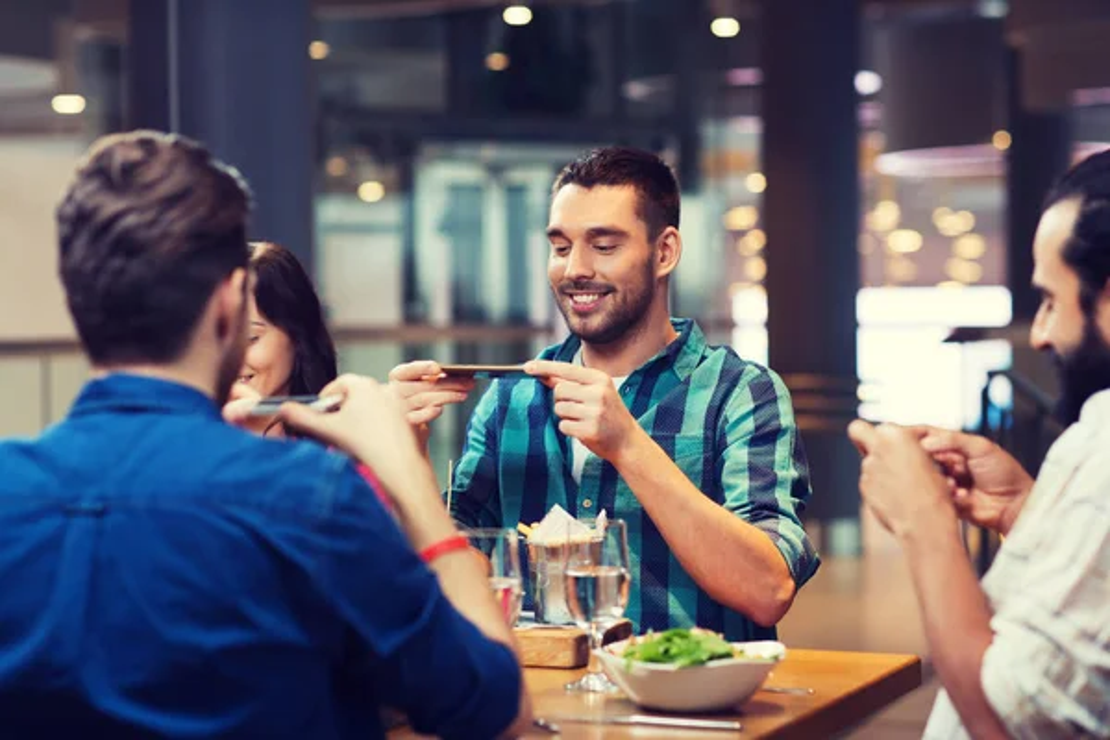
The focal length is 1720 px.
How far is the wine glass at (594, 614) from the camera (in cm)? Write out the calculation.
Opposite edges: (598, 518), (598, 692)
Actual span ~ 24.1 cm
Span in pixels = 692 - 518 = 174 px
Distance = focal length * actual span / span in pixels = 1720 * 24.1 / 174 = 238.2 cm
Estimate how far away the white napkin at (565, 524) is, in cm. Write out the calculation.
Opposite edges: (532, 525), (606, 522)
Actual span ~ 11.3 cm
Span in pixels = sqrt((606 - 532)**2 + (525 - 522)**2) = 74 px
Distance = focal length * actual span / span in pixels = 1720 * 11.3 / 74 = 262.6 cm
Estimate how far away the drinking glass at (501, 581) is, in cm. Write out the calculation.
Opposite edges: (467, 529), (513, 626)
Actual span ~ 14.8 cm
Span in pixels = sqrt((513 - 467)**2 + (626 - 529)**2) = 107 px
Distance = focal length * actual span / span in pixels = 1720 * 14.8 / 107 = 237.9 cm
